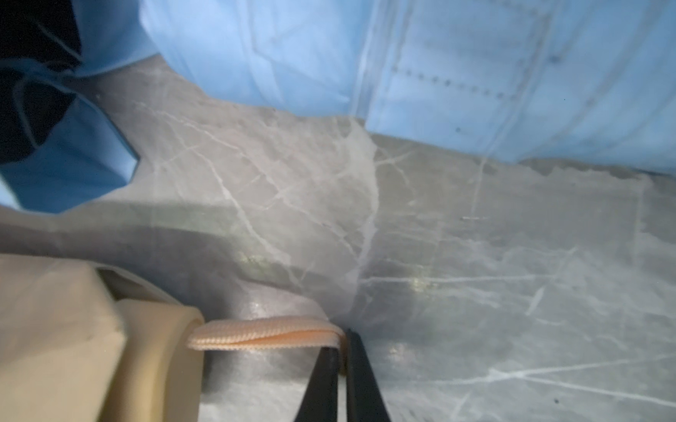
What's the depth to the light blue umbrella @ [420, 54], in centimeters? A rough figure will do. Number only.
5
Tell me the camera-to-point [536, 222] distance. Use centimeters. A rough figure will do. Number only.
9
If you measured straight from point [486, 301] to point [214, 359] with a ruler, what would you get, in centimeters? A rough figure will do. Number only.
11
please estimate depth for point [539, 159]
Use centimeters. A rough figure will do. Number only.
9
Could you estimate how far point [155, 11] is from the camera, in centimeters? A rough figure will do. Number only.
5
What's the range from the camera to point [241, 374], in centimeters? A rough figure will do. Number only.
10
